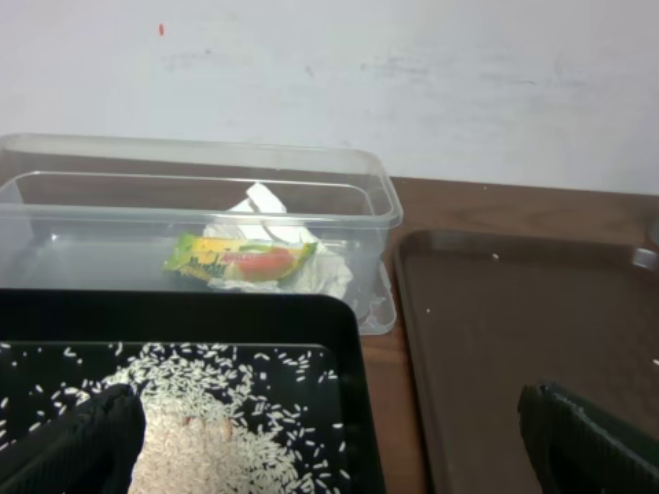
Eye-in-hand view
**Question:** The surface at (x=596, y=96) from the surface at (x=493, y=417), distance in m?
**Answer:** 0.478 m

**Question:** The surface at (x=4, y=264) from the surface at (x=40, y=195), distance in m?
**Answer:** 0.118 m

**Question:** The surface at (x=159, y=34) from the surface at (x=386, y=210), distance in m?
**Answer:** 0.394 m

